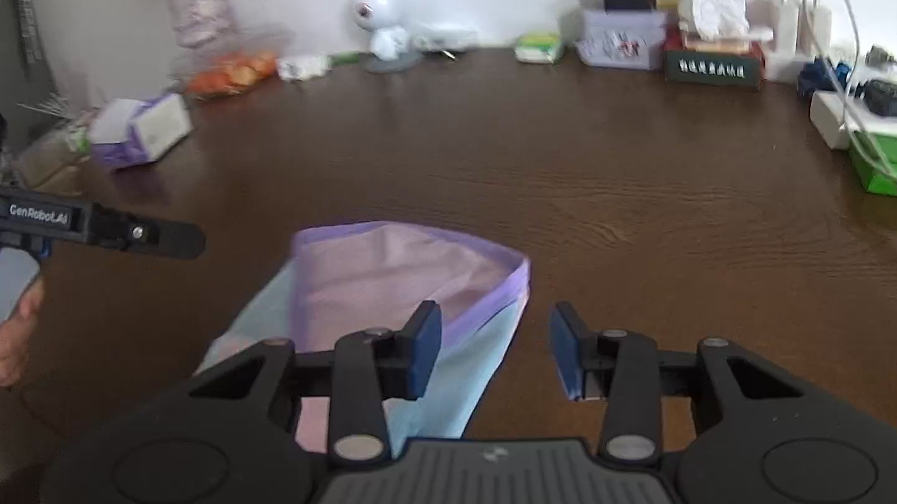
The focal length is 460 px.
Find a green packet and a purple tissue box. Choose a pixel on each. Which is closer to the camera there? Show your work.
Green packet: at (539, 48), depth ≈ 54.1 cm
Purple tissue box: at (140, 129), depth ≈ 47.7 cm
Comparison: 47.7 < 54.1
Closer: purple tissue box
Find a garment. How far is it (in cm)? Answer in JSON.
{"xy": [399, 282], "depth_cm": 26.2}
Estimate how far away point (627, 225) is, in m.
0.278
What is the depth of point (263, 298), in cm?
26.3
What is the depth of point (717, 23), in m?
0.411
